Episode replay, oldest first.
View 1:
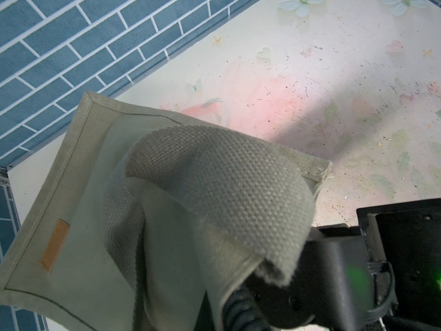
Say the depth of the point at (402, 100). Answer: 0.413 m
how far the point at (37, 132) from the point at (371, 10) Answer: 0.895 m
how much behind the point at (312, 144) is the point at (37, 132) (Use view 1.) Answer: 0.072 m
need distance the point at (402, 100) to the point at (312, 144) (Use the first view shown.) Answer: 0.214 m
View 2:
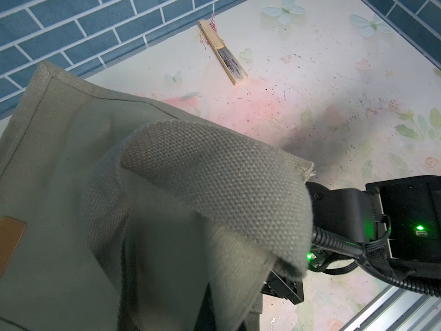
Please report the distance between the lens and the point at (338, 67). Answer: 0.491 m
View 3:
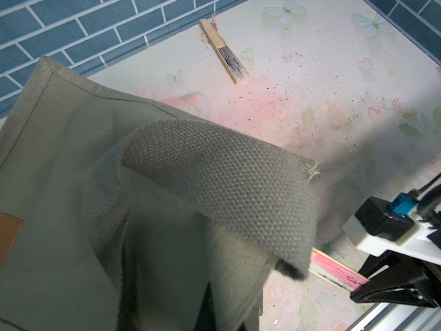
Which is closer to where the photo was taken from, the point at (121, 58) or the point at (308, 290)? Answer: The point at (308, 290)
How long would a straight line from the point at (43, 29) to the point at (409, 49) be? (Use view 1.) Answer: 0.778 m
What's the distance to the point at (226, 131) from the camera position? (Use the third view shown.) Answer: 0.071 m
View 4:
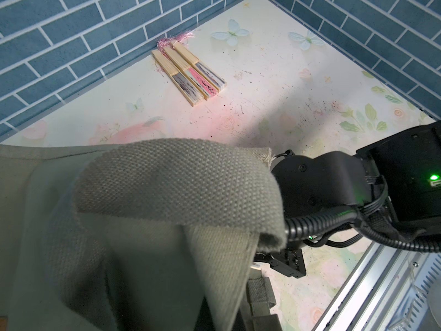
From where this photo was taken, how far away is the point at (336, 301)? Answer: 0.342 m
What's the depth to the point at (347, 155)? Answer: 0.132 m
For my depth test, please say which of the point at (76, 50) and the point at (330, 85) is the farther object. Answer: The point at (330, 85)
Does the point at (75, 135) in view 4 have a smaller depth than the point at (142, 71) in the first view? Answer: Yes
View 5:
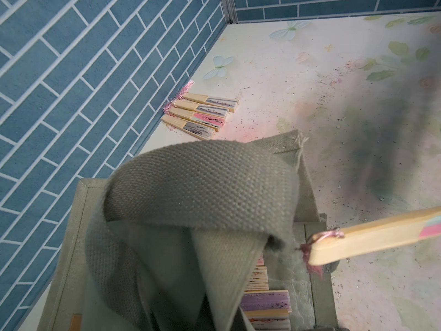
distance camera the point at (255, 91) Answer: 0.526 m
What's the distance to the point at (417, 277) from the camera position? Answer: 0.258 m
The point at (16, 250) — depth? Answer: 0.410 m
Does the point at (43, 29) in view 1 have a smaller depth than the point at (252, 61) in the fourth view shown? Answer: Yes
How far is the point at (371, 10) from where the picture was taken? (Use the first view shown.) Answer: 0.497 m
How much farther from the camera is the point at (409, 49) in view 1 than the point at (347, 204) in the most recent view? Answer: 0.123 m
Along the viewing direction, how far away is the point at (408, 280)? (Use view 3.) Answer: 0.197 m
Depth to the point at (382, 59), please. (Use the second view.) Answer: 0.502 m
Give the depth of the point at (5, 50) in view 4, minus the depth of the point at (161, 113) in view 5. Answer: -0.256 m
